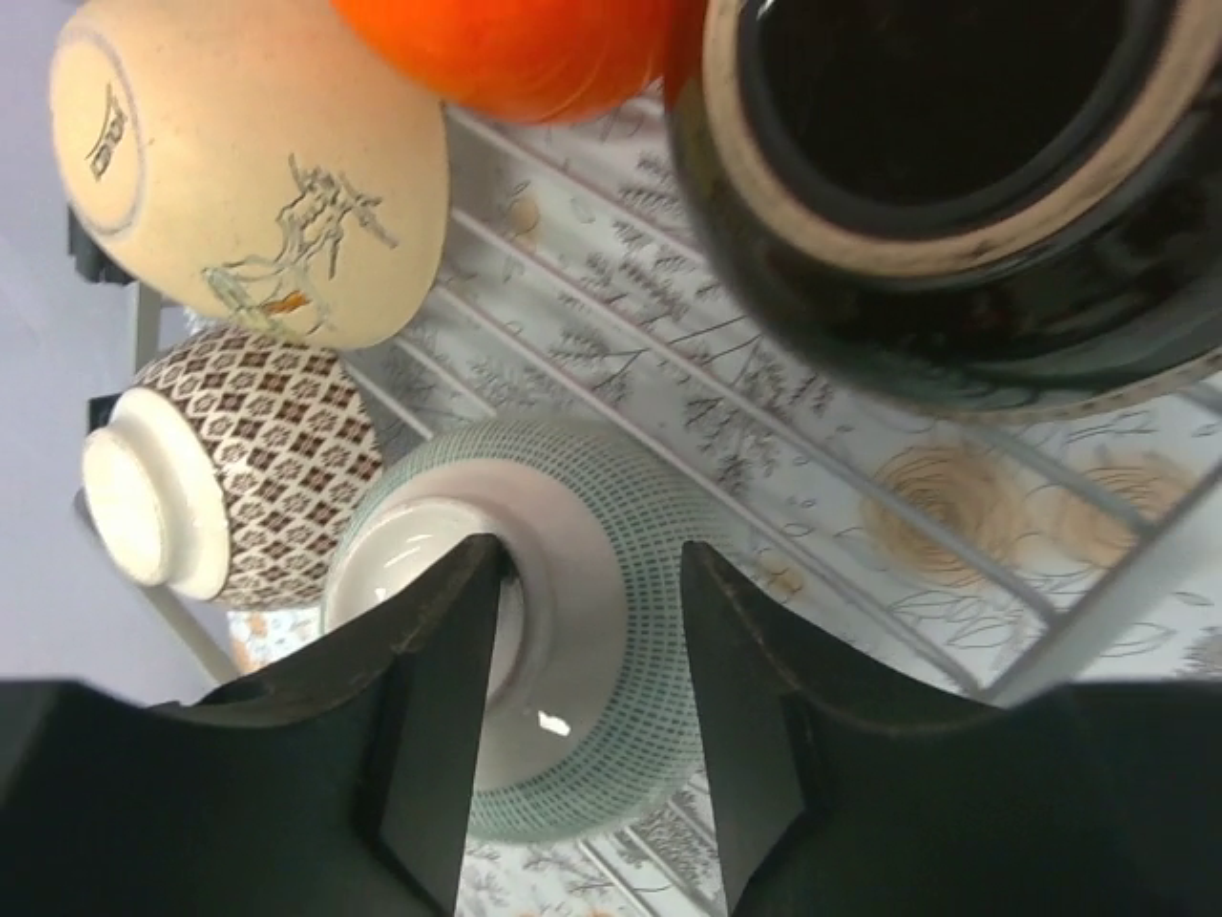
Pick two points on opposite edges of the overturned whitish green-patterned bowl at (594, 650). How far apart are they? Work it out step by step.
True size ≈ 9.0 cm
Edges: (429, 440), (678, 785)
Apparent size = sqrt((678 - 429)^2 + (785 - 440)^2) = 425 px
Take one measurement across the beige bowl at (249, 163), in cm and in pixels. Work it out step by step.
True size ≈ 10.0 cm
Edges: (62, 174), (449, 174)
Apparent size = 449 - 62 = 387 px
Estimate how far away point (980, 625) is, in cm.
19.7
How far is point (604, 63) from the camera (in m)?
0.150
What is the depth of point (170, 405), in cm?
23.3
